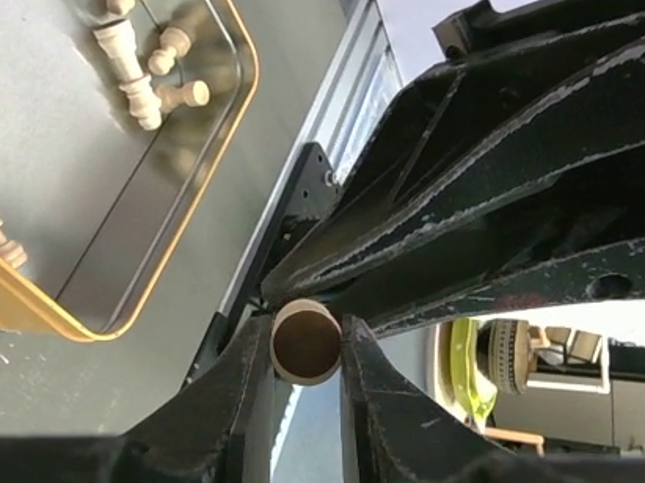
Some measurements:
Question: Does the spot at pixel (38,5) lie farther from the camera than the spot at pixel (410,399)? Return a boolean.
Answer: True

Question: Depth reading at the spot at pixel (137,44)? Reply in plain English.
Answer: The spot at pixel (137,44) sits about 32.1 cm away.

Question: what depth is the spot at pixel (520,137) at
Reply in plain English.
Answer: It's 13.4 cm away.

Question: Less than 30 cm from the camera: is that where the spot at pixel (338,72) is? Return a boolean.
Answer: False

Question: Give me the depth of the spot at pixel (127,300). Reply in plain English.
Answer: Maybe 25.9 cm.

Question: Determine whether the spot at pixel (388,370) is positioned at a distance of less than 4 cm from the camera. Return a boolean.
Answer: False

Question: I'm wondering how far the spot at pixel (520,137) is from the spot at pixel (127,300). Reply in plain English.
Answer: roughly 18.4 cm

